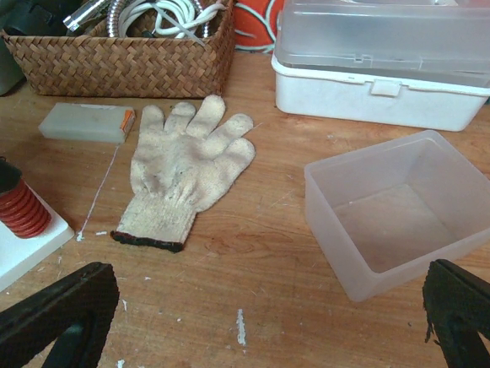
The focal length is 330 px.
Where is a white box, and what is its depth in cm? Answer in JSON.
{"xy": [443, 101], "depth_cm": 38.7}
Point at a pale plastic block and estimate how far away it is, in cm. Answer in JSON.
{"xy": [107, 123], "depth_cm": 38.3}
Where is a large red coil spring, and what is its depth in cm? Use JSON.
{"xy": [23, 213], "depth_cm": 26.0}
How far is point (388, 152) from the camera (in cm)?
30.5
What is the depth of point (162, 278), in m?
0.281
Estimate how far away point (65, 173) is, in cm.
35.4
